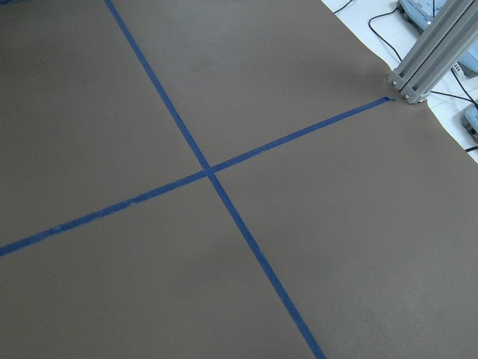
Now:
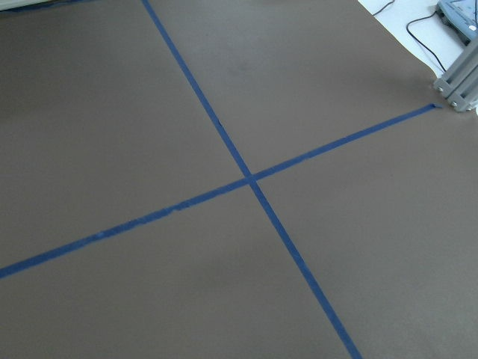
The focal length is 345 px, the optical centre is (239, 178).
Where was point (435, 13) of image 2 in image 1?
[396, 10]
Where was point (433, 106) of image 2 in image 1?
[387, 99]
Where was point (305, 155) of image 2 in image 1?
[263, 148]
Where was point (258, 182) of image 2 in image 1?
[216, 174]
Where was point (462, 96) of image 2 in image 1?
[414, 88]
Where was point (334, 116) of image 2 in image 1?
[292, 109]
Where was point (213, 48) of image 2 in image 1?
[174, 44]
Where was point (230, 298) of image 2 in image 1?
[187, 286]
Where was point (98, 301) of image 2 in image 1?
[55, 293]
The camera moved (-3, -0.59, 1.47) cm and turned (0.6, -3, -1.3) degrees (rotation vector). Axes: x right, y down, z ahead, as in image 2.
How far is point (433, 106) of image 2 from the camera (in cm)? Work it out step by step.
Same point in image 1: (387, 99)
Lens distortion: small
Corrected for the turn = (387, 99) rotated by (-0.6, 3, 1.3) degrees = (410, 105)
Parallax in x = 410 - 433 = -23 px
Pixels from centre = 410 - 239 = 171 px
Depth = (focal length * move right - pixels from centre * move ahead) / parallax = (345 * (-3) - 171 * 1.47) / (-23) = (-1035 - 251.37) / (-23) = -1286.37 / (-23) = 55.9 cm
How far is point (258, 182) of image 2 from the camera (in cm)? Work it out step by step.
Same point in image 1: (216, 174)
Lens distortion: small
Corrected for the turn = (216, 174) rotated by (-0.6, 3, 1.3) degrees = (234, 177)
Parallax in x = 234 - 258 = -24 px
Pixels from centre = 234 - 239 = -5 px
Depth = (focal length * move right - pixels from centre * move ahead) / parallax = (345 * (-3) - (-5) * 1.47) / (-24) = (-1035 - (-7.35)) / (-24) = -1027.65 / (-24) = 42.8 cm
